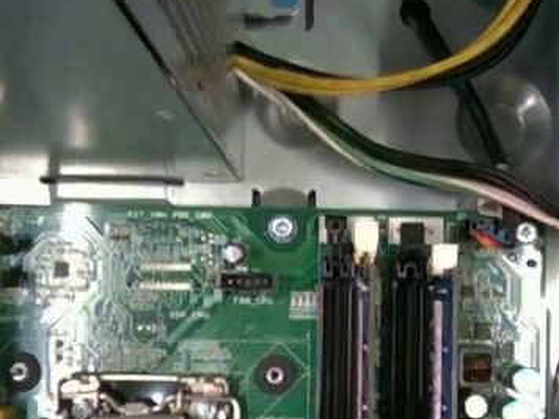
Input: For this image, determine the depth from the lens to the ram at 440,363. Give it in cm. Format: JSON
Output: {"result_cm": 16.1}
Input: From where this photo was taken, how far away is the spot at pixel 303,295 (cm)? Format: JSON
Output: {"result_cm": 18.3}
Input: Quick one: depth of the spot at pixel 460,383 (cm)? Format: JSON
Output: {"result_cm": 17.0}
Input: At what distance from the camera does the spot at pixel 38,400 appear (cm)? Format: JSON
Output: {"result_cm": 18.3}
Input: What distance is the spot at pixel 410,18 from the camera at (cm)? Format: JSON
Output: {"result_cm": 20.3}
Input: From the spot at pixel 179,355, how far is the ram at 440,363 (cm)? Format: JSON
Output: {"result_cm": 7.6}
